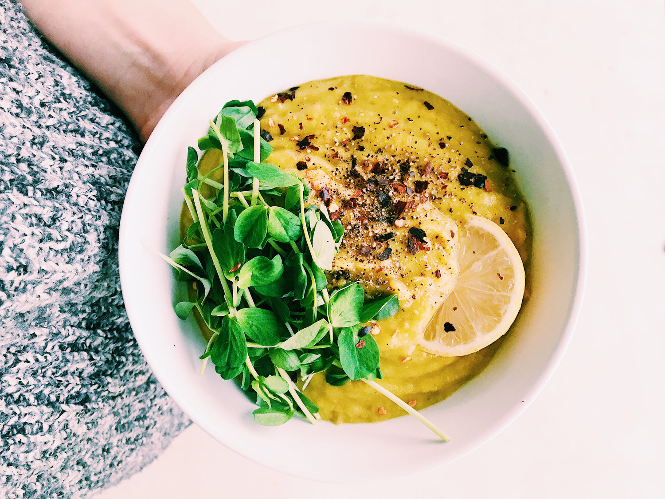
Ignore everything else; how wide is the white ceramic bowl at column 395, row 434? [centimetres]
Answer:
17.0
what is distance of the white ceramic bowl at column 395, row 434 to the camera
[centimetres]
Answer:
23.6
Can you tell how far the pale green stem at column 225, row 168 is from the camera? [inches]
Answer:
8.3
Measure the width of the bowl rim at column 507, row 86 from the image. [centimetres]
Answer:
16.4
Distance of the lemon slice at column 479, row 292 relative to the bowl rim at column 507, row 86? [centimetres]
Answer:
7.8
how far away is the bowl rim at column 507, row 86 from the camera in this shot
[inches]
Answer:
8.8
